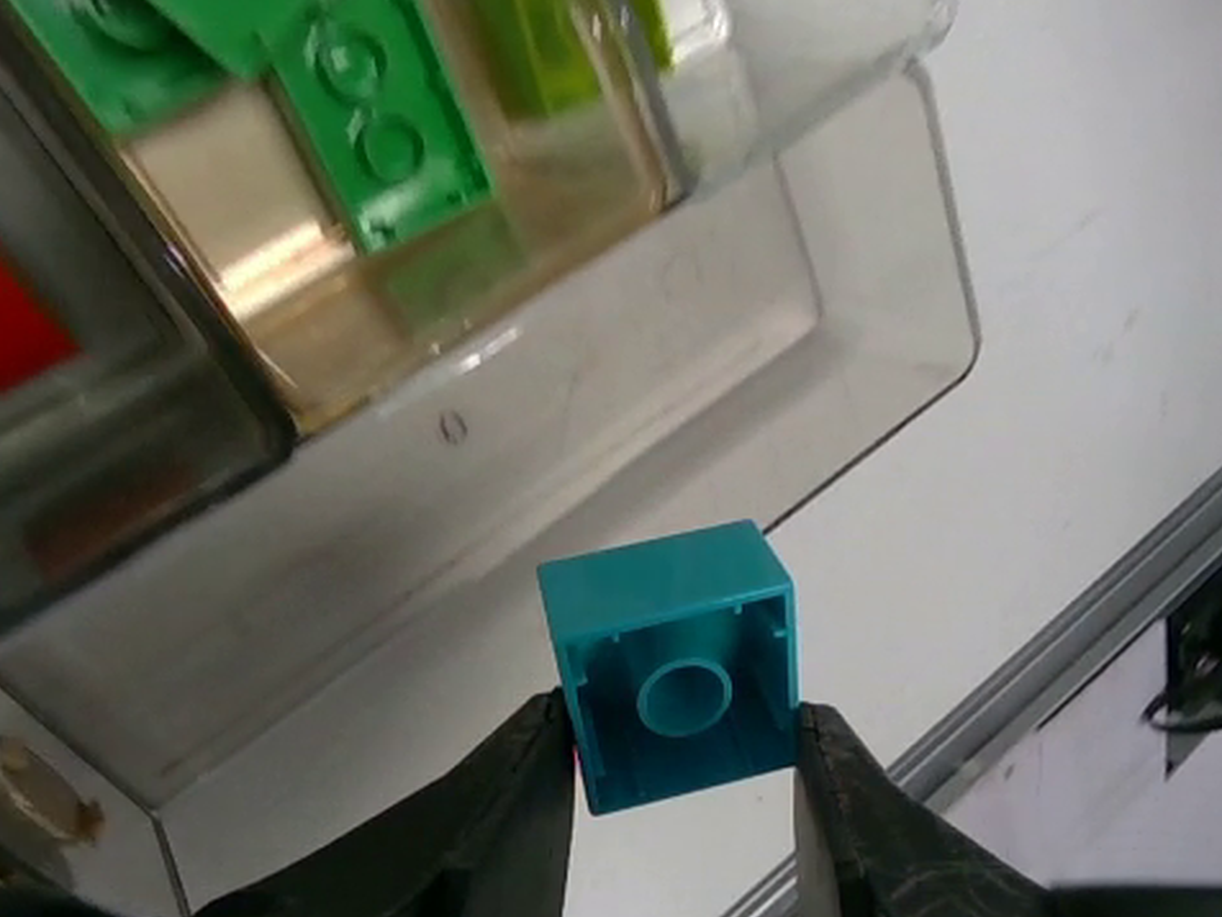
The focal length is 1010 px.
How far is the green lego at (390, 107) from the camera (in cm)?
20.3
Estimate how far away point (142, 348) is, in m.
0.20
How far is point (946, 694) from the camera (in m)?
0.41
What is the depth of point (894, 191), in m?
0.24
